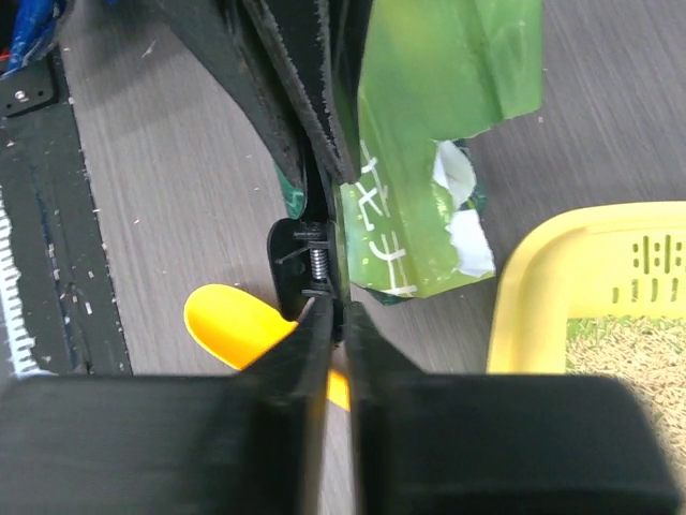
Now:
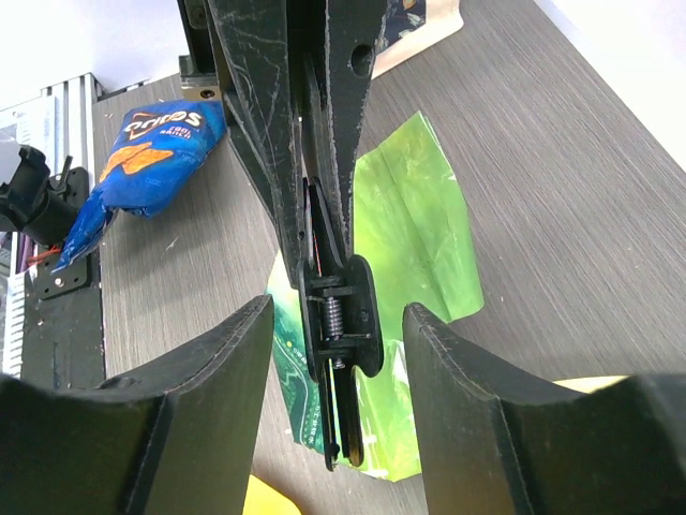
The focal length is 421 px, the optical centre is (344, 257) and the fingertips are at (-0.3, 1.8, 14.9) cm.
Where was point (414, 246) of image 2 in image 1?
[464, 25]
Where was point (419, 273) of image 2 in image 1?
[465, 61]
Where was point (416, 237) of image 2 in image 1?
[470, 11]
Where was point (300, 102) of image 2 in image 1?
out of view
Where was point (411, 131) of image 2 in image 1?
out of view
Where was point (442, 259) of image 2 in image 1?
[503, 40]
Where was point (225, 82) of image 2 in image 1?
out of view
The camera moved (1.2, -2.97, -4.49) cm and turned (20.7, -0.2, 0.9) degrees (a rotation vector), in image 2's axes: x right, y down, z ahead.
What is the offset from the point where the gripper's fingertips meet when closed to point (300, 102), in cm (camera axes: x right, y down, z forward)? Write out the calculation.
Same point in image 1: out of view, so can't triangulate
Estimated depth: about 14.5 cm
Right of the camera = (x - centre x) * depth / focal length = (300 - 344) * 14.5 / 421 = -1.5 cm
Down from the camera = (y - centre y) * depth / focal length = (102 - 257) * 14.5 / 421 = -5.3 cm
Offset = (right, down, depth) - fingertips = (-1.5, -5.3, 14.5) - (-0.3, 1.8, 14.9) = (-1.2, -7.1, -0.4) cm
If I closed now, would that point be between the fingertips? no
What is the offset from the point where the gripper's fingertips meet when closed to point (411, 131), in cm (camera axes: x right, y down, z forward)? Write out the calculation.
Same point in image 1: out of view, so can't triangulate
Estimated depth: about 26.5 cm
Right of the camera = (x - centre x) * depth / focal length = (411 - 344) * 26.5 / 421 = 4.2 cm
Down from the camera = (y - centre y) * depth / focal length = (131 - 257) * 26.5 / 421 = -7.9 cm
Offset = (right, down, depth) - fingertips = (4.2, -7.9, 26.5) - (-0.3, 1.8, 14.9) = (4.5, -9.7, 11.6) cm
If I closed now, would that point be between the fingertips? no
